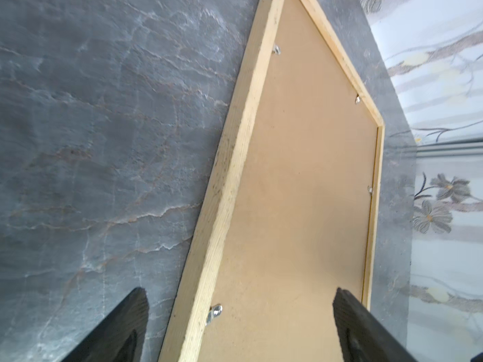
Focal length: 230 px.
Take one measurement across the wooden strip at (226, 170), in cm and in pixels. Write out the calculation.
Real size ≈ 2.2 cm
Endpoints: (213, 167), (241, 175)
Size in the image = √((241 - 213)² + (175 - 167)²) = 29 px
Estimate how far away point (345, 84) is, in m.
0.328
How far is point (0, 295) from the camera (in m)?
0.099
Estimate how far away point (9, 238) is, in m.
0.101
